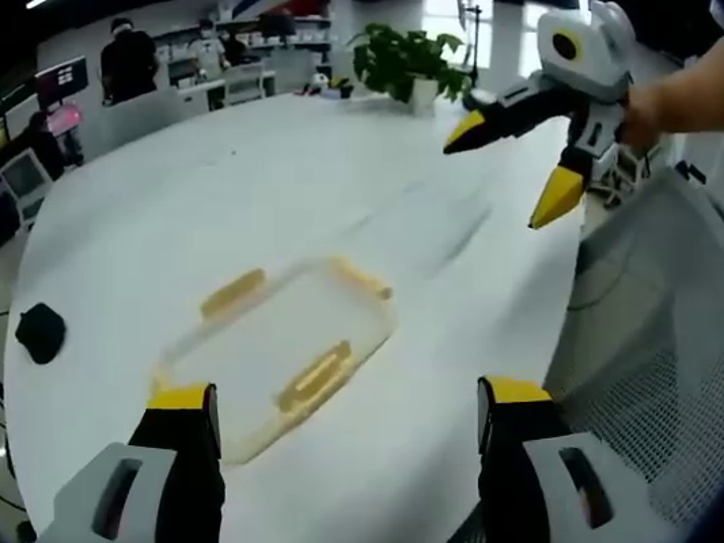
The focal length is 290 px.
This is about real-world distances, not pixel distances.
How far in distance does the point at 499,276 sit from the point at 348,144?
397 mm

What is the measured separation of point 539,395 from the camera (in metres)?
0.08

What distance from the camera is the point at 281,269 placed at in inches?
10.52

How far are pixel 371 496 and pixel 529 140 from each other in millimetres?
885

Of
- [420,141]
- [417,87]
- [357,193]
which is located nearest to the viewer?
[357,193]

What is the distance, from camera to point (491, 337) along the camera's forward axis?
8.52 inches

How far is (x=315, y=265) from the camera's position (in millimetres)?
274

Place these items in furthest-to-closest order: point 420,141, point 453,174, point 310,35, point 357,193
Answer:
point 310,35, point 420,141, point 453,174, point 357,193

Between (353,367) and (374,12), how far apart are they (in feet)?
21.23

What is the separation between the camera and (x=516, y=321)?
22.7 centimetres

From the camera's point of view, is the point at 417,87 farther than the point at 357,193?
Yes

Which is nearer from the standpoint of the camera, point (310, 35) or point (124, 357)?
point (124, 357)

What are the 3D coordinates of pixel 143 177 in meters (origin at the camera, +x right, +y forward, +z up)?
(-0.450, 0.446, 0.187)

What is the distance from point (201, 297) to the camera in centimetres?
23.6

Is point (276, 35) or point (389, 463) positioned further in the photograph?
point (276, 35)

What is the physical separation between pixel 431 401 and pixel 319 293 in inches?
5.03

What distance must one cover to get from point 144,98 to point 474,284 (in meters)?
1.18

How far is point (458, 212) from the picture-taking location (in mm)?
353

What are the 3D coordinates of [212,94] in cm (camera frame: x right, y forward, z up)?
(-145.7, 215.8, 171.8)

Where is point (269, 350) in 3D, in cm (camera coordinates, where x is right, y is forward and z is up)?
(-6.8, 20.4, -6.0)

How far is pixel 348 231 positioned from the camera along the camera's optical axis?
31.4 cm

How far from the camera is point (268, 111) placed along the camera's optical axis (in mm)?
787

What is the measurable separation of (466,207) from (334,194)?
179 mm
